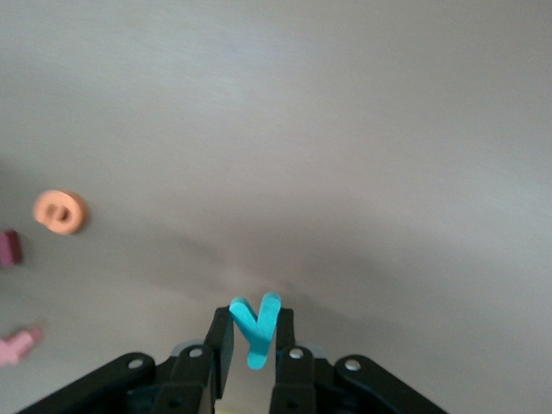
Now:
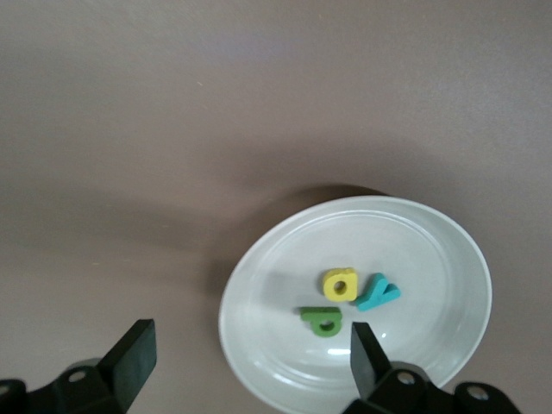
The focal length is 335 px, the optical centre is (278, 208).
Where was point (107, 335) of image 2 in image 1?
out of view
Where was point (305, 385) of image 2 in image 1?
out of view
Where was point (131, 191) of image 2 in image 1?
[515, 378]
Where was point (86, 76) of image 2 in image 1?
[521, 270]
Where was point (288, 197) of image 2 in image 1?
out of view
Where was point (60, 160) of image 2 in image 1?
[460, 338]
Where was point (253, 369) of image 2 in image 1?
out of view
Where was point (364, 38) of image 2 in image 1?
out of view
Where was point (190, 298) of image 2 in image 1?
out of view
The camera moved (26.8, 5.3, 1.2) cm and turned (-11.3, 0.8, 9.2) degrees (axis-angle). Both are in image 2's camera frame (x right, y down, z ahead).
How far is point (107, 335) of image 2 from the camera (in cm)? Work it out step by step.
Match in image 1: out of view, so can't triangulate
Estimated depth: about 26.6 cm
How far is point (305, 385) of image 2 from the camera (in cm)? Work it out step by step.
Match in image 1: out of view, so can't triangulate
Estimated depth: about 28.1 cm
